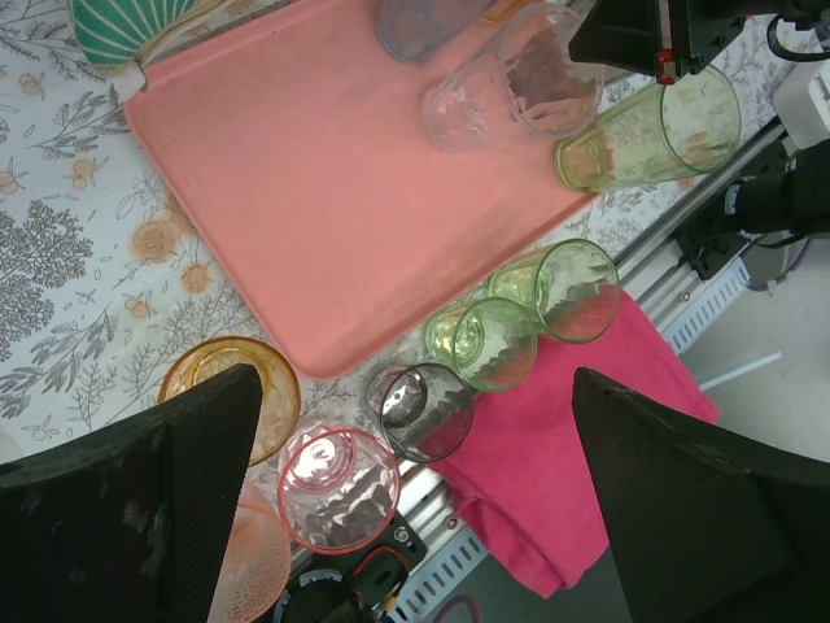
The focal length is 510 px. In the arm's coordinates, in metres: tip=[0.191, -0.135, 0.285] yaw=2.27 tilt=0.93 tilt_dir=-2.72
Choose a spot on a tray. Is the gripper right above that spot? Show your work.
Tray: at (280, 129)
Going straight down, the gripper lands at: (299, 338)
Offset right in the picture: about -0.016 m
Offset up in the picture: about 0.165 m
Picture right, in the arm's axes = (cos(yaw), sin(yaw)) = (cos(2.27), sin(2.27)) = (-0.644, 0.765)
Picture up, in the arm's axes = (-sin(yaw), cos(yaw)) = (-0.765, -0.644)
Move = offset right * picture right + offset up * picture up = -0.016 * (-0.644, 0.765) + 0.165 * (-0.765, -0.644) = (-0.116, -0.119) m
Goal = tip + move = (0.191, -0.135) + (-0.116, -0.119) = (0.075, -0.254) m
Length of the move = sqrt((-0.116)^2 + (-0.119)^2) = 0.166 m
Lined up (within 0.02 m)? 0.166 >= 0.02, so no
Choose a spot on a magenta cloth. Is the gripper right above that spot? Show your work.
Magenta cloth: at (516, 476)
Going straight down, the gripper lands at: (299, 338)
Offset right in the picture: about 0.175 m
Offset up in the picture: about -0.118 m
Picture right, in the arm's axes = (cos(yaw), sin(yaw)) = (cos(2.27), sin(2.27)) = (-0.644, 0.765)
Picture up, in the arm's axes = (-sin(yaw), cos(yaw)) = (-0.765, -0.644)
Move = offset right * picture right + offset up * picture up = 0.175 * (-0.644, 0.765) + (-0.118) * (-0.765, -0.644) = (-0.022, 0.210) m
Goal = tip + move = (0.191, -0.135) + (-0.022, 0.210) = (0.169, 0.075) m
Length of the move = sqrt((-0.022)^2 + 0.210^2) = 0.211 m
Lined up (within 0.02 m)? 0.211 >= 0.02, so no
